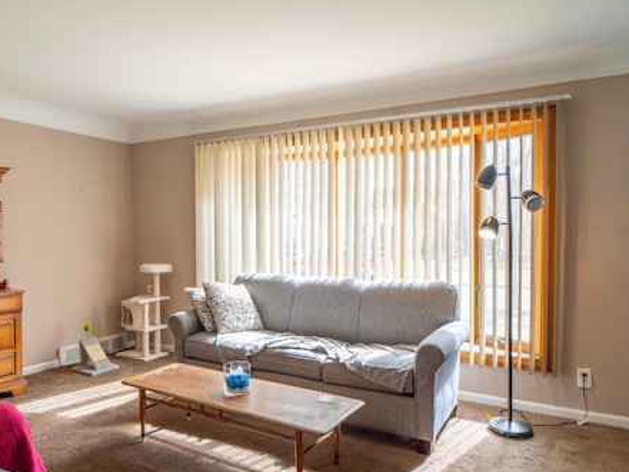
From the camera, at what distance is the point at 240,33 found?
9.67ft

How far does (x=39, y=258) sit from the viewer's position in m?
4.46

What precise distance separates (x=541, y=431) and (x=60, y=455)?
3.01 metres

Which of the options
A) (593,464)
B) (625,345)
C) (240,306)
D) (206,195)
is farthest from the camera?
(206,195)

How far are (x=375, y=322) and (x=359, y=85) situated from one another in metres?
1.92

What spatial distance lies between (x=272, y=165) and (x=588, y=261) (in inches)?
107

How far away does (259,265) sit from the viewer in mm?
4664

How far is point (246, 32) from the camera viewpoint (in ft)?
9.61

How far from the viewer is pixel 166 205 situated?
17.3 feet

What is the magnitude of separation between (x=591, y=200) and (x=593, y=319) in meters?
0.81

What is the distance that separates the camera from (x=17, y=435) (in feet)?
6.25

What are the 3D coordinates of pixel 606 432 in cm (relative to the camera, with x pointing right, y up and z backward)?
(189, -128, -325)

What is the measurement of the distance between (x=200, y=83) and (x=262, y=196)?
1204mm

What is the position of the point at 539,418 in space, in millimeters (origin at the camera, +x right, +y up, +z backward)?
(1566, -1278, -3475)

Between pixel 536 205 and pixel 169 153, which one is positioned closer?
pixel 536 205

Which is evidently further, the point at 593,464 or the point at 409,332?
the point at 409,332

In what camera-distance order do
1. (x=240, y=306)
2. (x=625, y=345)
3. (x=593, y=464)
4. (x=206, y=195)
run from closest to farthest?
(x=593, y=464)
(x=625, y=345)
(x=240, y=306)
(x=206, y=195)

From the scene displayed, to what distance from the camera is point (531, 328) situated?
11.6 ft

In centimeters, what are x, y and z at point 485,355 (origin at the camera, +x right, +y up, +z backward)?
(129, -91, -375)

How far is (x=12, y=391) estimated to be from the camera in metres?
3.66

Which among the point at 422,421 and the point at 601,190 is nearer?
the point at 422,421

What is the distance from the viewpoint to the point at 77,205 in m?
4.85

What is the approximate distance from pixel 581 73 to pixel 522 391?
228 centimetres
